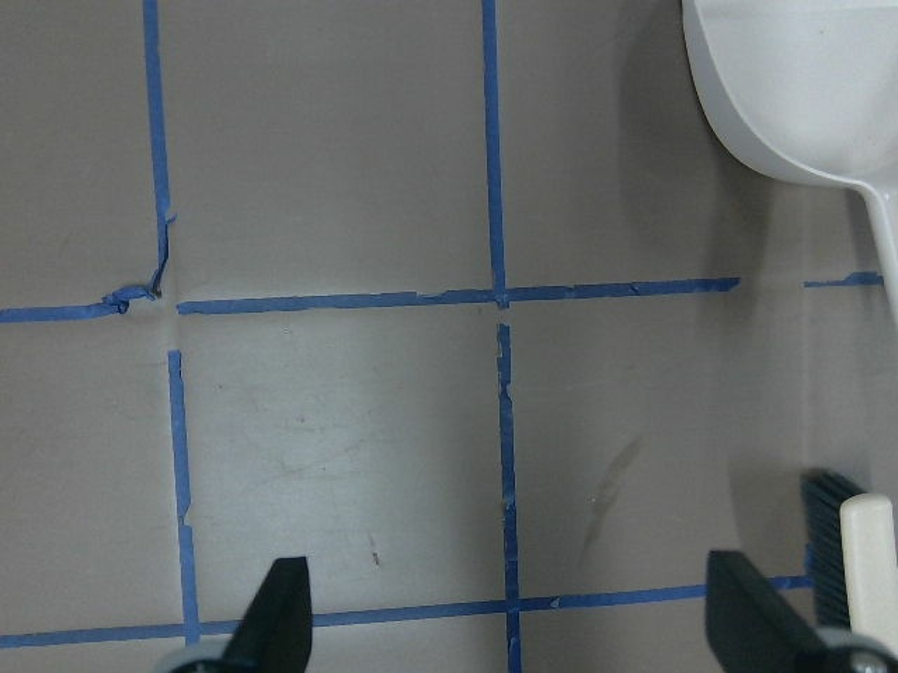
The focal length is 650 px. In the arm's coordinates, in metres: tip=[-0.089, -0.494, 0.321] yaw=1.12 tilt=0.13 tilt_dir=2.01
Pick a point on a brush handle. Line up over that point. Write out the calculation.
Brush handle: at (865, 515)
Where the gripper would land: (437, 411)
Error right in the picture ≈ 0.299 m
Error up in the picture ≈ -0.078 m
Picture right, in the arm's axes = (cos(yaw), sin(yaw)) = (cos(1.12), sin(1.12)) = (0.436, 0.900)
Picture up, in the arm's axes = (-sin(yaw), cos(yaw)) = (-0.900, 0.436)
Move = error right × picture right + error up × picture up = 0.299 × (0.436, 0.900) + (-0.078) × (-0.900, 0.436) = (0.201, 0.235) m
Target = tip + move = (-0.089, -0.494) + (0.201, 0.235) = (0.112, -0.259) m
Length of the move = √(0.201² + 0.235²) = 0.309 m
Lined up before the move (within 0.02 m)? 0.309 ≥ 0.02, so no
